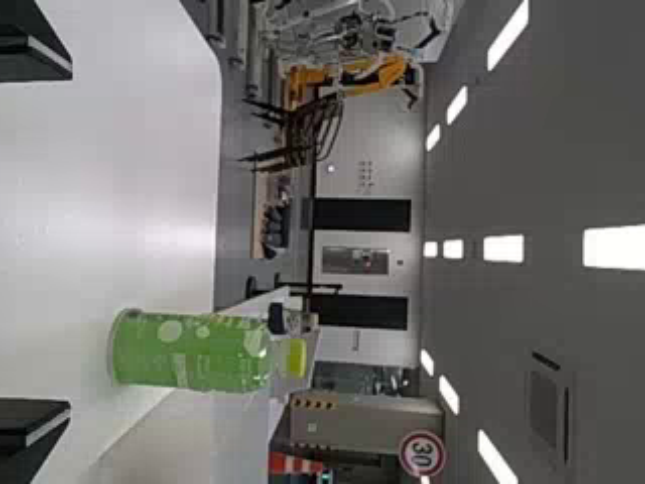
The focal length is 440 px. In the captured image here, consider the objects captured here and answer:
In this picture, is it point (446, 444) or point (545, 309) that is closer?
point (545, 309)

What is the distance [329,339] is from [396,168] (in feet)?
14.716

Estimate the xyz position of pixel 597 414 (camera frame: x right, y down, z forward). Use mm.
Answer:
(1880, 1187, 3161)

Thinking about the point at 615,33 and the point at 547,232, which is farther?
the point at 547,232

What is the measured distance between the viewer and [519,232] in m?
4.741

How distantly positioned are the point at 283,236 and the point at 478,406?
3337 millimetres

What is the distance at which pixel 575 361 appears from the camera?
3.477 metres

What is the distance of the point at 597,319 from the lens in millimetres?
3222

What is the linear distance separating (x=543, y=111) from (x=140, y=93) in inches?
181.52

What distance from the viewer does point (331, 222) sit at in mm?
10893

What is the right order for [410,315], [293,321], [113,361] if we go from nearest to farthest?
1. [113,361]
2. [293,321]
3. [410,315]

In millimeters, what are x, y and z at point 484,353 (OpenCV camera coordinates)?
(2016, 1405, 5657)

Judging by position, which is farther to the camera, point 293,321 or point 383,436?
point 383,436

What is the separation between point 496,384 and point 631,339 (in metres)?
2.541

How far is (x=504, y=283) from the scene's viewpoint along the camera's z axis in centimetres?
507.5

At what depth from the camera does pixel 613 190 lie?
10.156ft

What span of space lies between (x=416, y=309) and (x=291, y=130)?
24.825 ft

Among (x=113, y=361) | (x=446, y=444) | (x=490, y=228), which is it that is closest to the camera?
(x=113, y=361)

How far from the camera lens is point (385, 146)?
10.730 meters

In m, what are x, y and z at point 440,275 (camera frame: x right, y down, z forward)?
(2.233, 0.638, 8.589)

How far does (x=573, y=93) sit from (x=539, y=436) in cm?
291.0

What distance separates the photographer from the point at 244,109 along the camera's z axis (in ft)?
13.374

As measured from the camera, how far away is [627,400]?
286.7cm
